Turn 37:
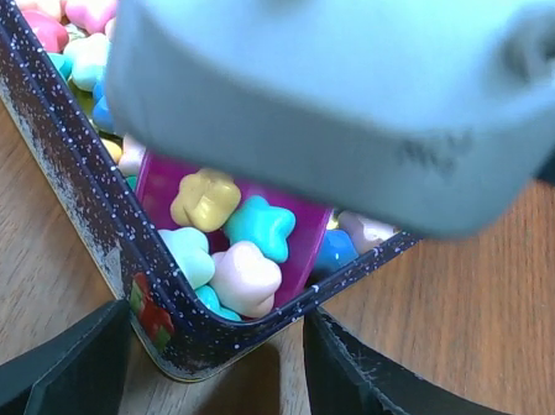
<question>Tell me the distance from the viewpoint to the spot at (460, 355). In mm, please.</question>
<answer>189 mm</answer>
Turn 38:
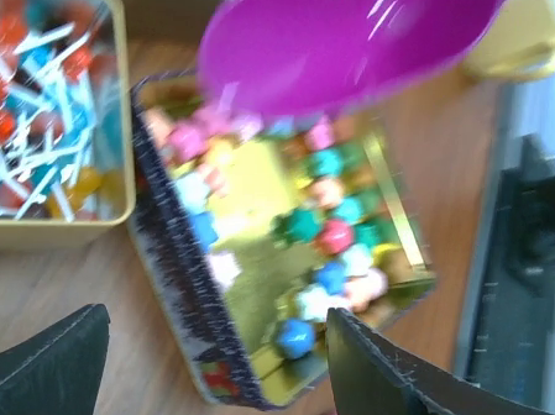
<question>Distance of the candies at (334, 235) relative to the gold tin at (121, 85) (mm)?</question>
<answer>176 mm</answer>
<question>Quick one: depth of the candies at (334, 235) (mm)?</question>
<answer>334 mm</answer>
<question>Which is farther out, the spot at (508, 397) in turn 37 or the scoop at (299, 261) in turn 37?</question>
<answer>the spot at (508, 397) in turn 37</answer>
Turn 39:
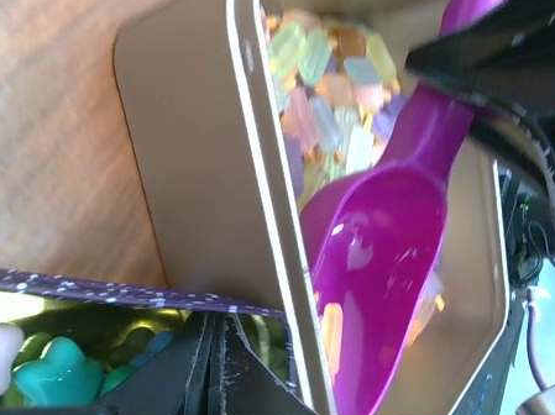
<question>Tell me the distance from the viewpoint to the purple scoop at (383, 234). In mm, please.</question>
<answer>204 mm</answer>
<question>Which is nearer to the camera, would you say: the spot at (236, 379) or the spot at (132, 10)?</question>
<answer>the spot at (236, 379)</answer>
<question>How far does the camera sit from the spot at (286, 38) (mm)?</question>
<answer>211 mm</answer>
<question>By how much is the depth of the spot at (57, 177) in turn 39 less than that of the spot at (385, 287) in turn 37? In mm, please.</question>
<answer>54 mm</answer>
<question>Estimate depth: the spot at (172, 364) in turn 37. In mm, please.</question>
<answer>130 mm</answer>
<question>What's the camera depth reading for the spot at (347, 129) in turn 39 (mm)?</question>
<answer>236 mm</answer>
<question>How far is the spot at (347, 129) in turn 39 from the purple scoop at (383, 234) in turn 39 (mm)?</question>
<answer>59 mm</answer>
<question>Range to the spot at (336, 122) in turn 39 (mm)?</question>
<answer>231 mm</answer>
